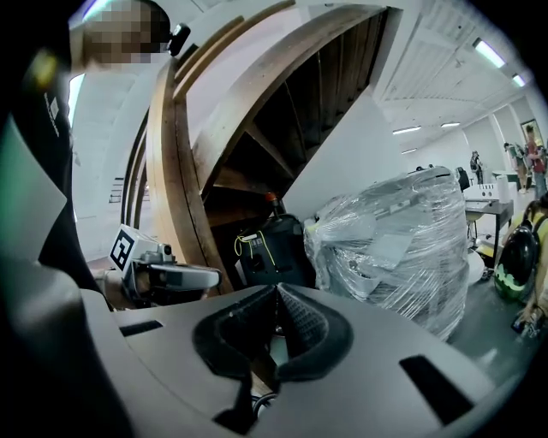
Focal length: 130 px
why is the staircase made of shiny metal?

it isn't metal, the staircase is made of brown wood.

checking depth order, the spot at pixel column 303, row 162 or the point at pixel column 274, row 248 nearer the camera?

point at pixel column 274, row 248

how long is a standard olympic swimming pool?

an olympic swimming pool is 50 metres long.

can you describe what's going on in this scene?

it's a wide fisheye view of a bright indoor space with white walls and strip lights, looking out over a gripper with dark ribbed fingers. a wooden staircase curves up overhead, with a black bag or case under it and a big bundle wrapped in clear plastic next to it. someone in dark clothes with a blurred face stands on the left, and there's a table and more people or gear off to the right.

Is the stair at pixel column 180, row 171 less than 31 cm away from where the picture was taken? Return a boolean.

false

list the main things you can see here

wooden staircase, plastic-wrapped bundle, black bag or case, gripper, person, table, ceiling lights

